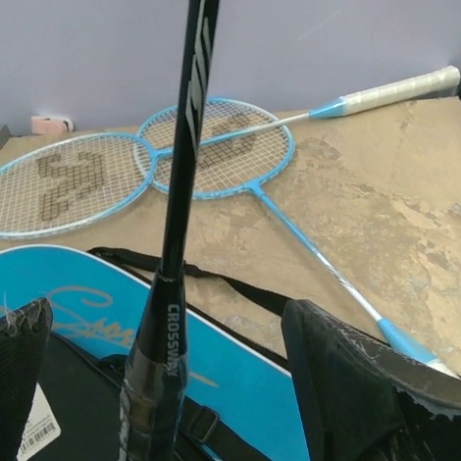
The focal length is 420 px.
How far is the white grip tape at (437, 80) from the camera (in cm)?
56.4
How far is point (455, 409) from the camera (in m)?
0.063
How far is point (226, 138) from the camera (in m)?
0.552
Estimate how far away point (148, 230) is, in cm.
47.2
